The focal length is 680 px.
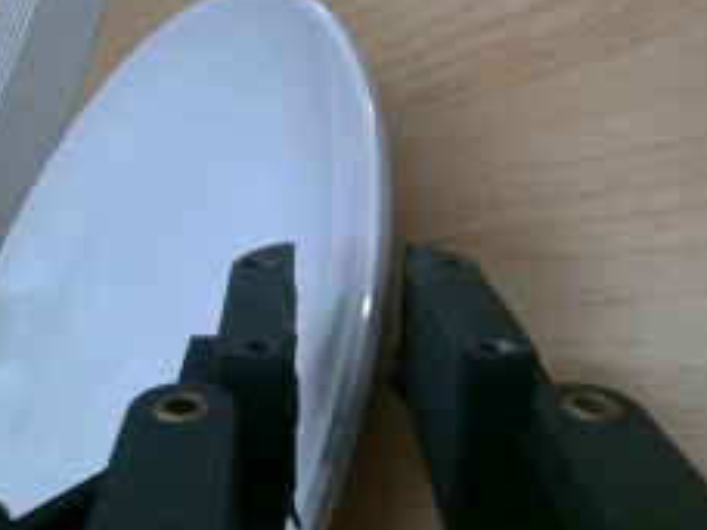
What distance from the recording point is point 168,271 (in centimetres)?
19.1

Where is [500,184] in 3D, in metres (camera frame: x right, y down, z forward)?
(0.029, -0.016, 0.138)

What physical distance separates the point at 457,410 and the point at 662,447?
19 millimetres

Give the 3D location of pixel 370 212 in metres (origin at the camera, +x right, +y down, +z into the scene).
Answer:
(0.002, -0.007, 0.094)

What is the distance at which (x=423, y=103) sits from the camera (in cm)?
16.1

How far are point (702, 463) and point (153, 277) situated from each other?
5.81 inches

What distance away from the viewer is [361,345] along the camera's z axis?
0.09 metres

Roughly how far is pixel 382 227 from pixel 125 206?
148mm

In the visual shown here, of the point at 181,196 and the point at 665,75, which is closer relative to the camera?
the point at 665,75

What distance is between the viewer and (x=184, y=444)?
0.06 metres

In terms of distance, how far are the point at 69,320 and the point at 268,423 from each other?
0.555 ft

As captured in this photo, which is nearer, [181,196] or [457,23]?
[457,23]

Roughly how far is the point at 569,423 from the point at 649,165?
0.07 metres

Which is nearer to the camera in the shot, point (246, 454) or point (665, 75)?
point (246, 454)

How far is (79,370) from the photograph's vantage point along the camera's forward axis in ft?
0.67

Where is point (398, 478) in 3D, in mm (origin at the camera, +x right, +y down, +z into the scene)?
(8, 40, 129)

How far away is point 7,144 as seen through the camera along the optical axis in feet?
1.32

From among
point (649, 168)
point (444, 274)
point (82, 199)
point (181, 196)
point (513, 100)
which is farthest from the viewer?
point (82, 199)

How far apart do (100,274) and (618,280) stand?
16.2cm

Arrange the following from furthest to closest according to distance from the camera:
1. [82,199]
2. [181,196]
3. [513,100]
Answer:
[82,199] → [181,196] → [513,100]

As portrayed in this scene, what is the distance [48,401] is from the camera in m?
0.21

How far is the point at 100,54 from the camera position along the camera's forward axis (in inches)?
13.37

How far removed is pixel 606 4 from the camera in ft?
0.45
